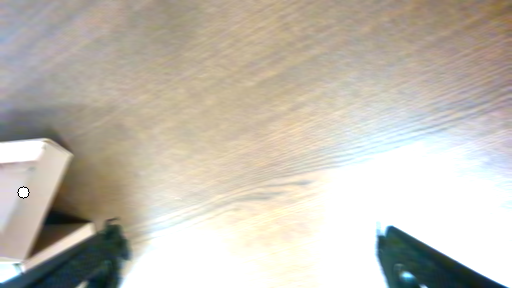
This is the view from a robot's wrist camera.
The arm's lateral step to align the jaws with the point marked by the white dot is 271 millimetres to the left.
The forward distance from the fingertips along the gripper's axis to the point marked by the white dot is 177 millimetres.
